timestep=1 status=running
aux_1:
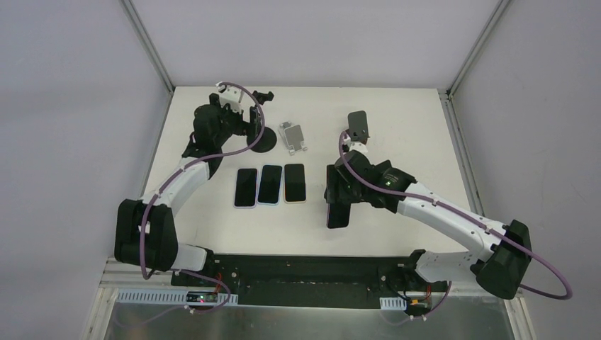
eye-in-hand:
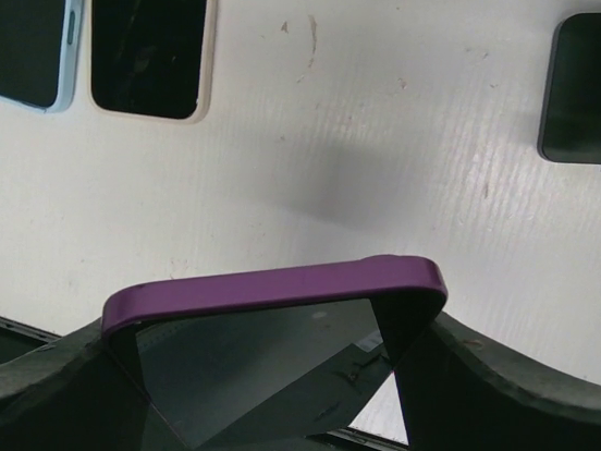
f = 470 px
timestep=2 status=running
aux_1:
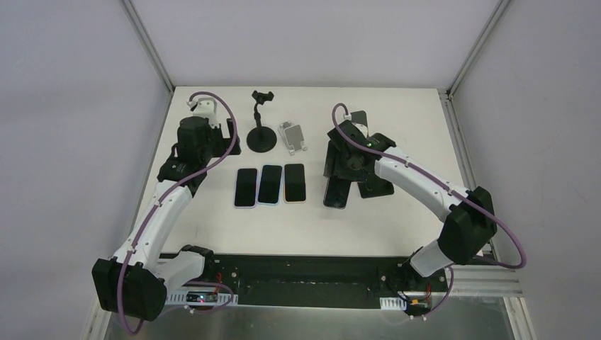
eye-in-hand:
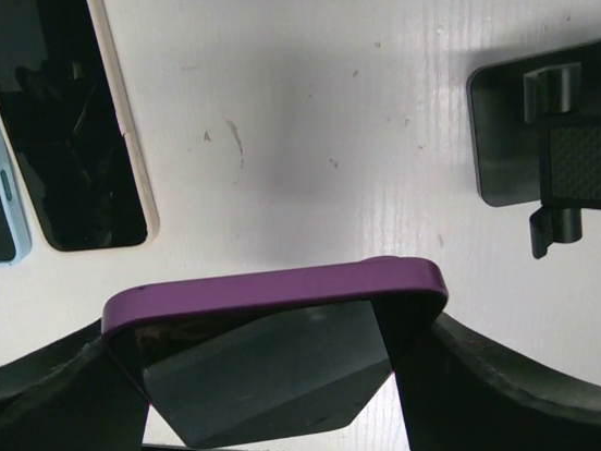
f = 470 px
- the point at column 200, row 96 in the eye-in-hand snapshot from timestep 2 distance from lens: 25.2 centimetres.
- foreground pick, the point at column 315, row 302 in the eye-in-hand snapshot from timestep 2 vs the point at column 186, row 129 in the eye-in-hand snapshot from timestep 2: The point at column 315, row 302 in the eye-in-hand snapshot from timestep 2.
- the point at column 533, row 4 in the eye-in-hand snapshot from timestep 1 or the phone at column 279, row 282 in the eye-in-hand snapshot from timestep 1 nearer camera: The phone at column 279, row 282 in the eye-in-hand snapshot from timestep 1.
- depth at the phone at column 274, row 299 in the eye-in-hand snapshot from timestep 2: 9.3 centimetres.
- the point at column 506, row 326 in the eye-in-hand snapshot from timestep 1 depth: 27.0 centimetres.
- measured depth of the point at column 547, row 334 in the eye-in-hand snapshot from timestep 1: 26.6 centimetres.
